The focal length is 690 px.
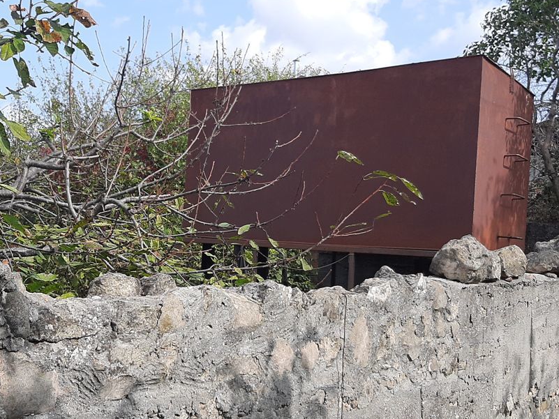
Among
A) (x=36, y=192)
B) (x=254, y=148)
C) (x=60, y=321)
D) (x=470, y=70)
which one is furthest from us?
(x=254, y=148)

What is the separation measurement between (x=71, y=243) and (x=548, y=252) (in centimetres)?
391

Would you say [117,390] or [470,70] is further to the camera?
[470,70]

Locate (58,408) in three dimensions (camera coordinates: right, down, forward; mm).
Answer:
(-646, 583, 1981)

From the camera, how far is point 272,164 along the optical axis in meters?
7.00

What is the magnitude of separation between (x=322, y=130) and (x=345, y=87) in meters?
0.46

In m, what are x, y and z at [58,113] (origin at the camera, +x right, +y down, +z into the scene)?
(-1.17, -0.51, 3.60)

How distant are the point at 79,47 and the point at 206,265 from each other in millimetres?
4501

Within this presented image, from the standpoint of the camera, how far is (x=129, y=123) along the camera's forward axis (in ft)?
11.1

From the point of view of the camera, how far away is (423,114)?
614cm

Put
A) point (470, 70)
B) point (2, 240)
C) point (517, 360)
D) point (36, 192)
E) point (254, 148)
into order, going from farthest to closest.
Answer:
point (254, 148) > point (470, 70) > point (517, 360) > point (36, 192) > point (2, 240)

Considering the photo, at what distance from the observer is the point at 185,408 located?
2386 mm

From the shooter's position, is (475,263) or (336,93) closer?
(475,263)

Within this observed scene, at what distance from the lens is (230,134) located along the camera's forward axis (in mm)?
7321

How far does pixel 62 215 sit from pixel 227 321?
4.11 feet

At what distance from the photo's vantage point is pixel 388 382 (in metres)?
3.40

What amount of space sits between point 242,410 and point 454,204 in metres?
3.84

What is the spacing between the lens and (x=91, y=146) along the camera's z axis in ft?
11.5

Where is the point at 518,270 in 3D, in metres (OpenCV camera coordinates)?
(1.64, 0.42, 4.88)

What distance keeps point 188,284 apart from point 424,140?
138 inches

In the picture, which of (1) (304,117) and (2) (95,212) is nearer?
(2) (95,212)

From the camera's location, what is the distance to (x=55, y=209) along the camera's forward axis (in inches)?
172

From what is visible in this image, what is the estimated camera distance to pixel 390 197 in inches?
148
